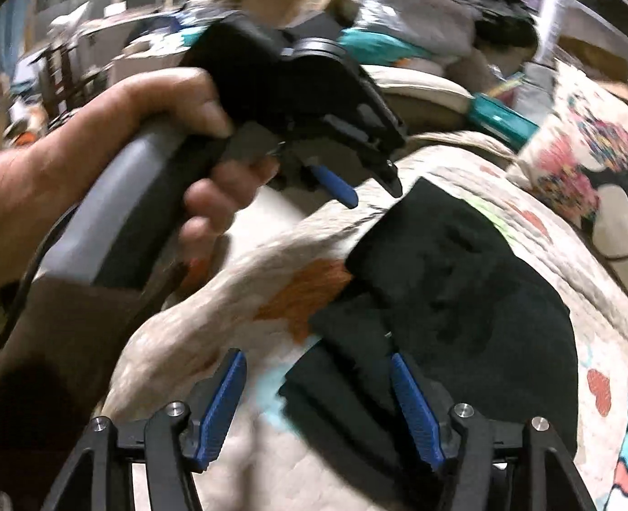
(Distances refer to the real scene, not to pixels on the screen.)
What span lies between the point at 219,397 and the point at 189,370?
0.307 ft

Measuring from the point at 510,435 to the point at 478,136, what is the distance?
1.882 ft

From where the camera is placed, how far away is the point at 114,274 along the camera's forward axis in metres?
0.072

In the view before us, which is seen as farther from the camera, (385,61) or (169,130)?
(385,61)

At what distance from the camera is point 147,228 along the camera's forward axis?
0.273 ft

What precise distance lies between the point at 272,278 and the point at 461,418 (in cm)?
17.8

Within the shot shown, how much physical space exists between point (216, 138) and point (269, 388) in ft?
0.445

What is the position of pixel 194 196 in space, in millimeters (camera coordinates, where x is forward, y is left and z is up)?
(97, 45, 23)

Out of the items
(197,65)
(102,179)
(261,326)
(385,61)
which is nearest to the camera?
(102,179)

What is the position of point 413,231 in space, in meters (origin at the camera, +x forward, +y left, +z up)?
(0.182, -0.068, 0.017)

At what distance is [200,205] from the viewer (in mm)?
99

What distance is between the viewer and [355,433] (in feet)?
0.358

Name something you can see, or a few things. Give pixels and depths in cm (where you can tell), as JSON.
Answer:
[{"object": "pants", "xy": [458, 304]}, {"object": "quilt", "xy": [231, 295], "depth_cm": 21.5}]

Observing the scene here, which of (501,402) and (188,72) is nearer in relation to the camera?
(188,72)

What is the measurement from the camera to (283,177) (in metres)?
0.221

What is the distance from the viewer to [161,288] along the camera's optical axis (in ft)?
1.280

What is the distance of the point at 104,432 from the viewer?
52mm

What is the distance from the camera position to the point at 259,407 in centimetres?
14.0
